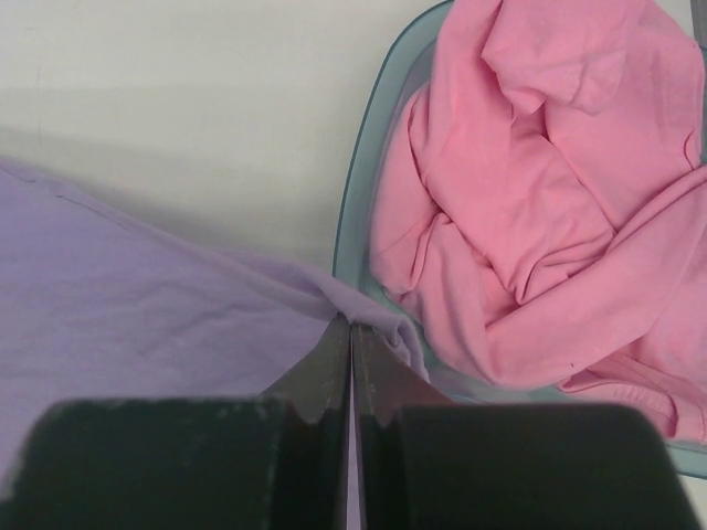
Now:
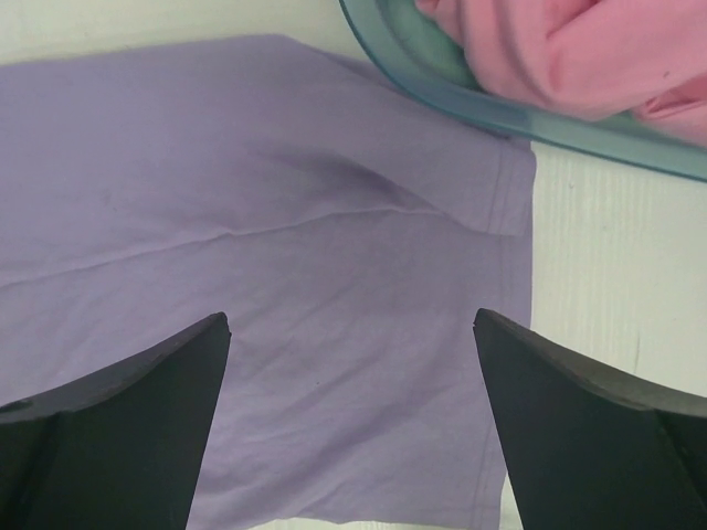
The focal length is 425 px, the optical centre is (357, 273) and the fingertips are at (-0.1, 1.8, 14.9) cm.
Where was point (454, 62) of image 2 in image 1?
[416, 338]
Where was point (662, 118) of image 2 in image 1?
[575, 392]
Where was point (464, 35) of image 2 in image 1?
[424, 321]
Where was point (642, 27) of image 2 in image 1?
[550, 330]
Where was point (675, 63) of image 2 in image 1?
[576, 357]
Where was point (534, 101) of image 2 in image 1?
[481, 379]
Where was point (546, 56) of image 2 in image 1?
[486, 344]
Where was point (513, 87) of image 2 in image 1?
[463, 365]
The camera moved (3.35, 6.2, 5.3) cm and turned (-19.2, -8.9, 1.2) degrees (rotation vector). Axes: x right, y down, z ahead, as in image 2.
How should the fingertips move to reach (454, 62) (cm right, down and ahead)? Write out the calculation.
In image 1: (416, 338)
Lens distortion: small
With the camera's turn undone = (416, 338) rotated by (19.2, 8.9, -1.2) degrees = (486, 192)
Parallax in y = 192 - 62 = 130 px
Pixels from centre = 192 - 273 = -81 px
Depth = (focal length × move down - pixels from centre × move ahead) / parallax = (425 × 6.2 - (-81) × 5.3) / 130 = (2635 - (-429.3)) / 130 = 3064.3 / 130 = 23.6 cm
Right of the camera ≈ 5.4 cm
Down from the camera ≈ -11.9 cm
From the fingertips = (right, down, depth) - fingertips = (5.4, -11.9, 23.6) - (-0.1, 1.8, 14.9) = (5.5, -13.7, 8.7) cm
Between the fingers? no
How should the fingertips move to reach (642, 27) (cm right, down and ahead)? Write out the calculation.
In image 1: (550, 330)
Lens distortion: small
With the camera's turn undone = (550, 330) rotated by (19.2, 8.9, -1.2) degrees = (640, 179)
Parallax in y = 179 - 27 = 152 px
Pixels from centre = 179 - 273 = -94 px
Depth = (focal length × move down - pixels from centre × move ahead) / parallax = (425 × 6.2 - (-94) × 5.3) / 152 = (2635 - (-498.2)) / 152 = 3133.2 / 152 = 20.6 cm
Right of the camera ≈ 14.0 cm
Down from the camera ≈ -12.2 cm
From the fingertips = (right, down, depth) - fingertips = (14.0, -12.2, 20.6) - (-0.1, 1.8, 14.9) = (14.1, -14.0, 5.7) cm
Between the fingers? no
